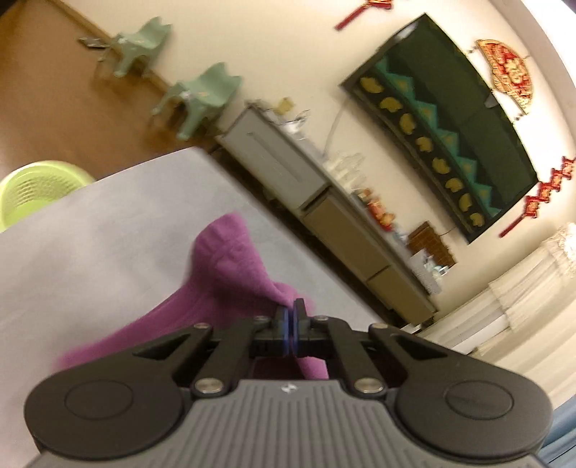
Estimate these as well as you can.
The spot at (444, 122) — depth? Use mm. From where the picture was taken, the spot at (444, 122) is about 1415mm away.
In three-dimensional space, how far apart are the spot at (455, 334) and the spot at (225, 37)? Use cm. Straight-line distance, the spot at (455, 334) to the spot at (225, 37): 294.4cm.
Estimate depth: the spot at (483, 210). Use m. Measured from the camera, the spot at (483, 210) is 1.615m away.
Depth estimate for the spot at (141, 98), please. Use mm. In camera coordinates, the spot at (141, 98) has a depth of 1449mm.
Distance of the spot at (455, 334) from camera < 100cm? No
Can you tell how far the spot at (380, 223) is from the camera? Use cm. The z-distance from the camera to the spot at (380, 223) is 159.7cm.
